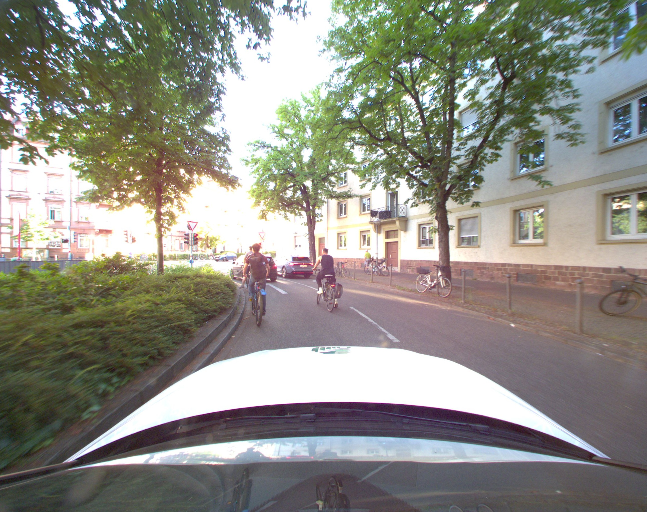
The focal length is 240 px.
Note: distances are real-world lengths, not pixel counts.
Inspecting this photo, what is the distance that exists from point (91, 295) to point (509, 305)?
8983mm

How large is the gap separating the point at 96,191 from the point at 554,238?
18135 mm

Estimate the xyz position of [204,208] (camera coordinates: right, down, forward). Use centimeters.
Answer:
(-2715, -996, 5316)

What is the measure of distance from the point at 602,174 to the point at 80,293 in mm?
14449

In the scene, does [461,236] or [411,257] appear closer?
[461,236]

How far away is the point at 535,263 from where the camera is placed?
10.2m

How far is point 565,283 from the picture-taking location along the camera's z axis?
9.15 metres

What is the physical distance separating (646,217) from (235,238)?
214 feet

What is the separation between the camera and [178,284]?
617 cm

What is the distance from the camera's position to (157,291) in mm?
5334

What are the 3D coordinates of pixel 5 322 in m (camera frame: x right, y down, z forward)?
(-3.15, 0.66, 2.36)

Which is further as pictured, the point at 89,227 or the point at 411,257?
the point at 89,227

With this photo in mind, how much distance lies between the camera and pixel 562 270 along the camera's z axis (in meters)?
9.23

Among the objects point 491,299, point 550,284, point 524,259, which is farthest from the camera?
point 524,259

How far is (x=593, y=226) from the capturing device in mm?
8360

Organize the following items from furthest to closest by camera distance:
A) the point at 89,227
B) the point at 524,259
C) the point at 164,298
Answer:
1. the point at 89,227
2. the point at 524,259
3. the point at 164,298

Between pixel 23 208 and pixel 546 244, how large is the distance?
5438 cm

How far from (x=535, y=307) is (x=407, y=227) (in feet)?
37.3

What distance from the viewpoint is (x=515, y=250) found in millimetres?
10983

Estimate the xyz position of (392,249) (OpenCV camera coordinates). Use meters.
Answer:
(5.07, -0.38, 19.14)

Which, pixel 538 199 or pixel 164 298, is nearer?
pixel 164 298

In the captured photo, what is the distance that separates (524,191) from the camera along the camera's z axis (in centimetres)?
1059

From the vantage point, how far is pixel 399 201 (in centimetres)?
1812
